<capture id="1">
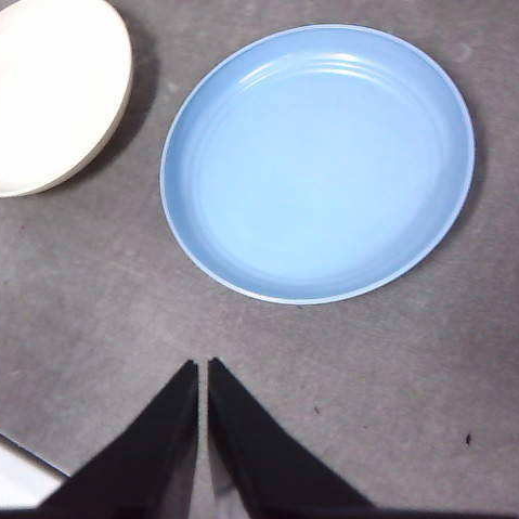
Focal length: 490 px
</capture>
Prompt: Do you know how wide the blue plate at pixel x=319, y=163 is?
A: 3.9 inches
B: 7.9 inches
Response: B

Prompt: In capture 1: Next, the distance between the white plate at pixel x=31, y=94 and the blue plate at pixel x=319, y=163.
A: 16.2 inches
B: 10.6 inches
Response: B

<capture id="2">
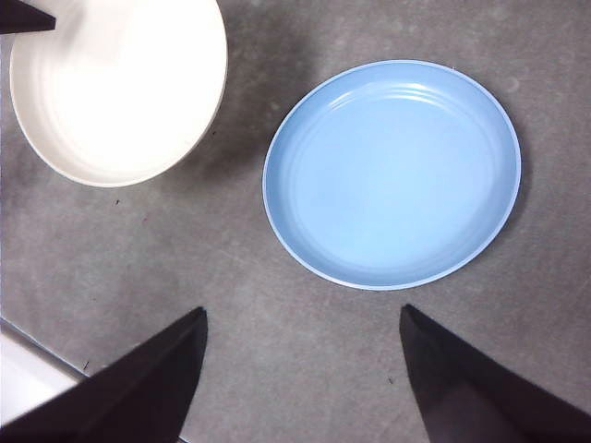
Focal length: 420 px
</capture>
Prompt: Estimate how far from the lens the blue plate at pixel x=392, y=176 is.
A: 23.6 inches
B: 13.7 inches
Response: B

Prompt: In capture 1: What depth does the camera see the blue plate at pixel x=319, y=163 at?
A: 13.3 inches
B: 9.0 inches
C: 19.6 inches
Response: A

